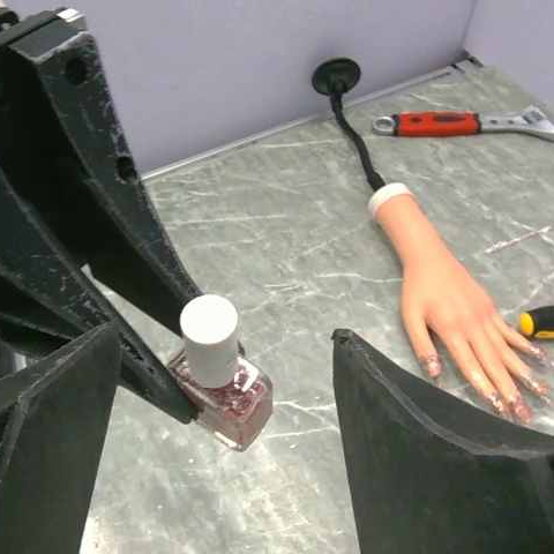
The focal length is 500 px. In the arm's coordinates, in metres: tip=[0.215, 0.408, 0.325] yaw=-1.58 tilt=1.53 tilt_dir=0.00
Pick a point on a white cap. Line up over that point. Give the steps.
White cap: pixel (208, 316)
Spot straight below the gripper: (224, 337)
Offset right in the picture ~ -0.003 m
Offset up in the picture ~ -0.001 m
Picture right, in the arm's axes = (cos(yaw), sin(yaw)) = (cos(-1.58), sin(-1.58)) = (-0.009, -1.000)
Picture up, in the arm's axes = (-sin(yaw), cos(yaw)) = (1.000, -0.009)
Move = offset right * picture right + offset up * picture up = -0.003 * (-0.009, -1.000) + (-0.001) * (1.000, -0.009) = (-0.001, 0.003) m
New position = tip + move = (0.215, 0.408) + (-0.001, 0.003) = (0.214, 0.411) m
Length of the move = sqrt((-0.001)**2 + 0.003**2) = 0.003 m
Lined up to begin with (within 0.02 m)? 0.003 < 0.02, so yes
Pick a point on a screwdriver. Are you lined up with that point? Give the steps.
Screwdriver: pixel (552, 322)
Spot straight below the gripper: (224, 337)
Offset right in the picture ~ 0.250 m
Offset up in the picture ~ 0.166 m
Picture right, in the arm's axes = (cos(yaw), sin(yaw)) = (cos(-1.58), sin(-1.58)) = (-0.009, -1.000)
Picture up, in the arm's axes = (-sin(yaw), cos(yaw)) = (1.000, -0.009)
Move = offset right * picture right + offset up * picture up = 0.250 * (-0.009, -1.000) + 0.166 * (1.000, -0.009) = (0.164, -0.251) m
New position = tip + move = (0.215, 0.408) + (0.164, -0.251) = (0.379, 0.157) m
Length of the move = sqrt(0.164**2 + (-0.251)**2) = 0.300 m
Lined up (within 0.02 m)? 0.300 >= 0.02, so no
